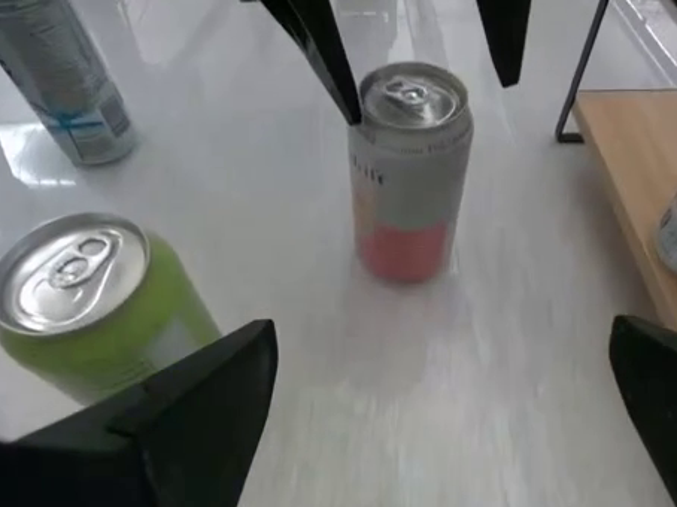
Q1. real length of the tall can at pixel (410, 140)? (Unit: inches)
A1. 5.1 in

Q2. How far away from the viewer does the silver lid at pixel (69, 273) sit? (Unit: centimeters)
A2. 17.4 cm

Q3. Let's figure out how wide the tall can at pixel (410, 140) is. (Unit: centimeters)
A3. 6.1 cm

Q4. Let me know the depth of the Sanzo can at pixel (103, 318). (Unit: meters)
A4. 0.165 m

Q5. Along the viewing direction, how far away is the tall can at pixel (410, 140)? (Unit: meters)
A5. 0.230 m

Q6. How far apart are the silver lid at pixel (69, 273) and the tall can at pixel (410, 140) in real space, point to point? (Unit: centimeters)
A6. 15.0 cm

